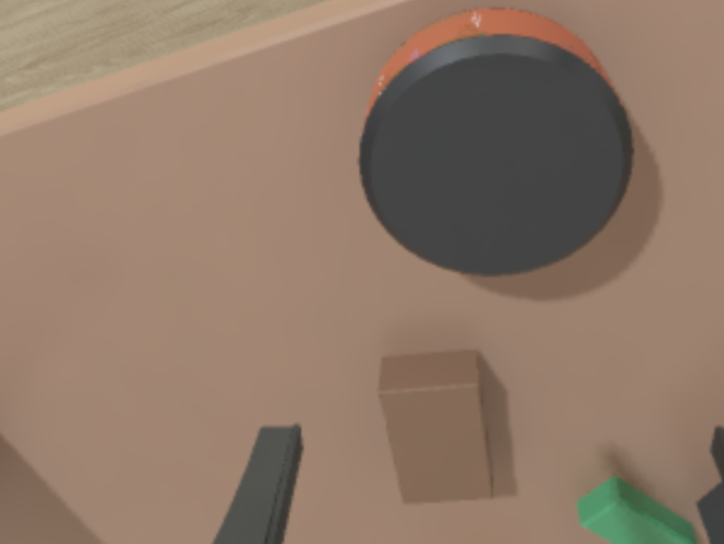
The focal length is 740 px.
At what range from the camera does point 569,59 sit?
0.651 ft

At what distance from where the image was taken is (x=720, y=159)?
0.246 m

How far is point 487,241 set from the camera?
0.236 m

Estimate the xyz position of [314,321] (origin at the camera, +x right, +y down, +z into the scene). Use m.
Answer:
(-0.018, 0.019, 0.310)

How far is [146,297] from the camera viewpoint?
31.0 cm

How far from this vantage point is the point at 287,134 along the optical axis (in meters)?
0.259

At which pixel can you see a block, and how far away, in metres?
[637, 523], 0.344 metres

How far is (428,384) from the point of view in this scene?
0.979 ft

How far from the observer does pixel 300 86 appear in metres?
0.247

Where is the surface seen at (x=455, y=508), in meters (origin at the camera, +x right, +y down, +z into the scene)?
(0.047, 0.112, 0.372)

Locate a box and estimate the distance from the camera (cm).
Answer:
(436, 426), 30.9 cm

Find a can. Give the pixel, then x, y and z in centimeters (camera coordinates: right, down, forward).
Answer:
[494,144], at (4.0, -3.8, 21.4)

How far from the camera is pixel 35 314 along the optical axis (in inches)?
12.65
